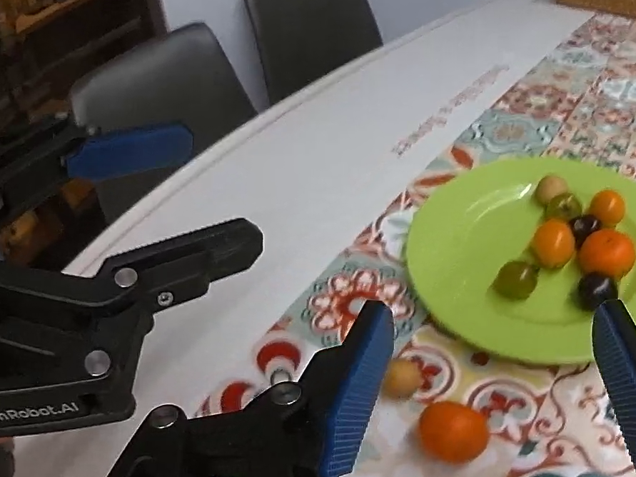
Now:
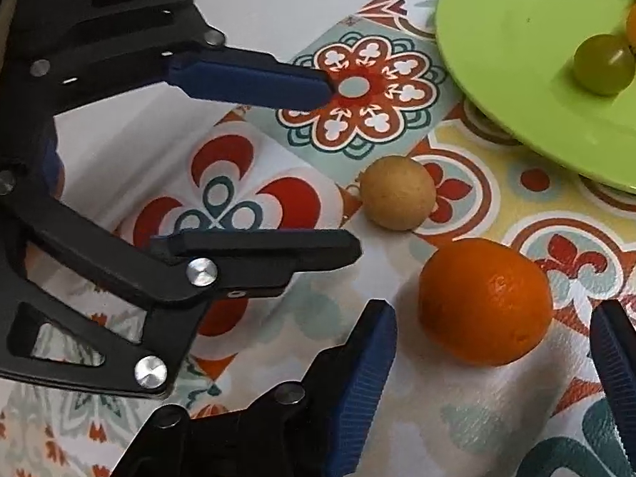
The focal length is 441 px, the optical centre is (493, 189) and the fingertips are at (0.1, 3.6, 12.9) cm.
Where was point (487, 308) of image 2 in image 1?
[456, 430]
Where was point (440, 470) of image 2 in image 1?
out of view
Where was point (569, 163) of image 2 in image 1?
[498, 352]
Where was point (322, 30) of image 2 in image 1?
[328, 261]
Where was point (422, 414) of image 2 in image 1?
out of view
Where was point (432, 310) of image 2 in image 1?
[426, 436]
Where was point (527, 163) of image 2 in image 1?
[474, 349]
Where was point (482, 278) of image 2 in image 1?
[453, 416]
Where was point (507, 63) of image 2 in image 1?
[456, 282]
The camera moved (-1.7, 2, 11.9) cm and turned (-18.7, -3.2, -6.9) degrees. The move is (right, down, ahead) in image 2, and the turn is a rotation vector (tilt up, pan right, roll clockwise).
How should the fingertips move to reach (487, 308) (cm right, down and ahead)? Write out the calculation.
Match in image 1: (456, 430)
Lens distortion: too large to triangulate
Depth ≈ 10.9 cm
Right of the camera = (x - centre x) × depth / focal length = (487 - 493) × 10.9 / 441 = -0.1 cm
Down from the camera = (y - centre y) × depth / focal length = (308 - 189) × 10.9 / 441 = 2.9 cm
Offset = (right, down, depth) - fingertips = (-0.1, 2.9, 10.9) - (0.1, 3.6, 12.9) = (-0.2, -0.7, -2.0) cm
Between the fingers? maybe
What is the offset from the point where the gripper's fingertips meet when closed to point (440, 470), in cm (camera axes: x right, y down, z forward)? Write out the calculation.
Match in image 1: out of view, so can't triangulate
Depth ≈ 11.3 cm
Right of the camera ≈ -1.6 cm
Down from the camera ≈ 8.5 cm
Offset = (right, down, depth) - fingertips = (-1.6, 8.5, 11.3) - (0.1, 3.6, 12.9) = (-1.7, 4.9, -1.6) cm
Between the fingers? no
